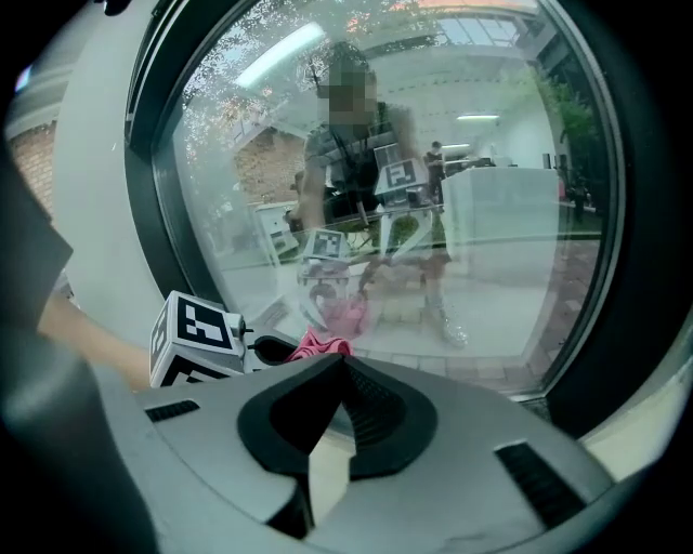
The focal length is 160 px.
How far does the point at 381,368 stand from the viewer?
0.268 ft

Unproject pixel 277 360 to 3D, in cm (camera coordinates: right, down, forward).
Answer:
(-9.3, 12.3, 20.4)

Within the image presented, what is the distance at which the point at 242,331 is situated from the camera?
6.23 inches

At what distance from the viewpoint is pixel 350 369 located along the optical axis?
8.9cm

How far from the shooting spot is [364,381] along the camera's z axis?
0.250ft

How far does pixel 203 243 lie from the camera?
471mm

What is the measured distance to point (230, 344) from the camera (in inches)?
4.68

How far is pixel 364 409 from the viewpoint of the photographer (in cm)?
7.6

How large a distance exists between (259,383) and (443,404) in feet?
0.252

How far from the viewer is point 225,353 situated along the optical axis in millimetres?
107

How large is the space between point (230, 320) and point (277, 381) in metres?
0.126

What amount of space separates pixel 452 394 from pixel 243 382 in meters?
0.090

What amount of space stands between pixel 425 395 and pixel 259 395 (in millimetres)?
67

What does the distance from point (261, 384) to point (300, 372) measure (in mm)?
21

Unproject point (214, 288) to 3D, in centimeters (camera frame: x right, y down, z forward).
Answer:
(-48.0, 5.5, 51.3)

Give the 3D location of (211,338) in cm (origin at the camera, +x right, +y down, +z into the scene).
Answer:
(-10.9, 5.3, 10.7)

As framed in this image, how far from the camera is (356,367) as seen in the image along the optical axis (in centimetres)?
8.5
